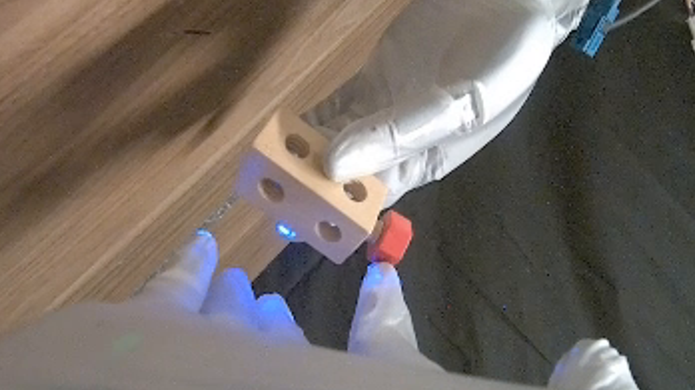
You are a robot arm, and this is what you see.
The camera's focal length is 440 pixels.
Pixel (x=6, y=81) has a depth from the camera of 20.3 centimeters.
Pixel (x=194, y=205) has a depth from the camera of 39.4 centimeters.
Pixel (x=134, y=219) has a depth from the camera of 33.7 centimeters.
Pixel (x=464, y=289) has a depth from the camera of 72.5 centimeters.
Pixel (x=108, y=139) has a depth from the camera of 27.0 centimeters.
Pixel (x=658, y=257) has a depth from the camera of 78.2 centimeters.
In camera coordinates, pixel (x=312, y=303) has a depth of 68.0 centimeters.
